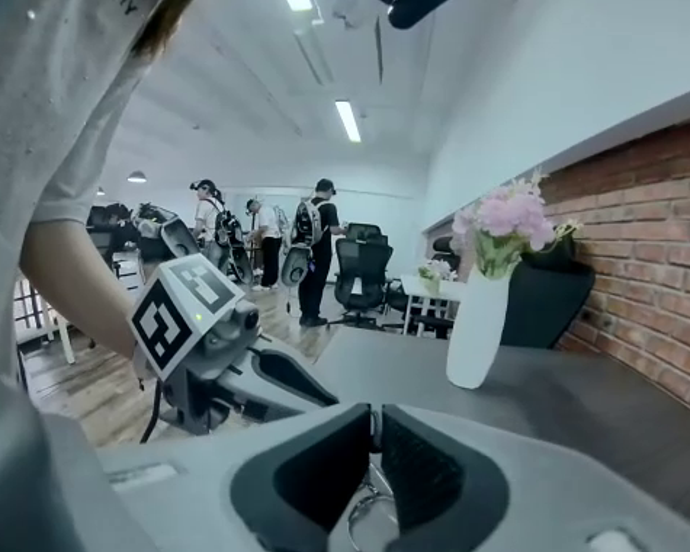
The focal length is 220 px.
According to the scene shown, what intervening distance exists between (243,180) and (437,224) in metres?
4.153

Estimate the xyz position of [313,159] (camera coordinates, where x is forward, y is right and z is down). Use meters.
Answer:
(4.417, -0.713, -2.459)

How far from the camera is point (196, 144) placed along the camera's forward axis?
4.104m

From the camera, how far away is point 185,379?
0.127 meters

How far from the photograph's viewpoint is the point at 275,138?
4.387 metres

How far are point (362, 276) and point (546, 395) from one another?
6.721 ft

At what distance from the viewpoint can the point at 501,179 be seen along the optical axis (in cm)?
105.3

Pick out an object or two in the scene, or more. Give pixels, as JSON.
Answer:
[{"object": "distant people", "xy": [323, 250]}]

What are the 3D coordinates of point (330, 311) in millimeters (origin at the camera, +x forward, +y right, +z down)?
(3032, -207, 492)

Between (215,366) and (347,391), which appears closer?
(215,366)

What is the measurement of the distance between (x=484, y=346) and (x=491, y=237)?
164 millimetres

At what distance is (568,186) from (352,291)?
6.341 ft

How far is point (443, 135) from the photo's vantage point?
2897 mm

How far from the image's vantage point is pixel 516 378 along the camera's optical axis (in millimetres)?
305

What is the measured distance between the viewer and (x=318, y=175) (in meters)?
4.479

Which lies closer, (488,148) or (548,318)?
(548,318)

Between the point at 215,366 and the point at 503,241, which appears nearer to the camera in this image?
the point at 215,366

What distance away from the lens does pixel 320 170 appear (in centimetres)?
445.5
